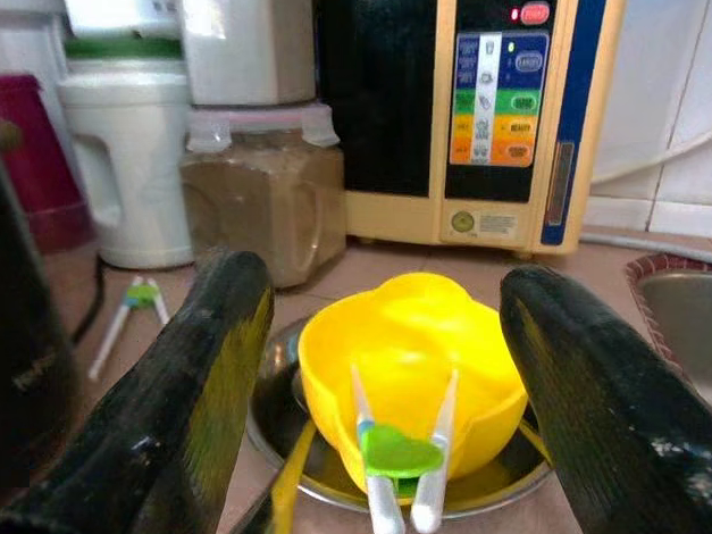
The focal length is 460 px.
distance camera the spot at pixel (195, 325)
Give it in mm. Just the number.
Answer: 72
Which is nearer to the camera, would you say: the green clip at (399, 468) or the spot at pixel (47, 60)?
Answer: green clip at (399, 468)
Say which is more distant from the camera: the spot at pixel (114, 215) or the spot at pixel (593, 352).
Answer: spot at pixel (114, 215)
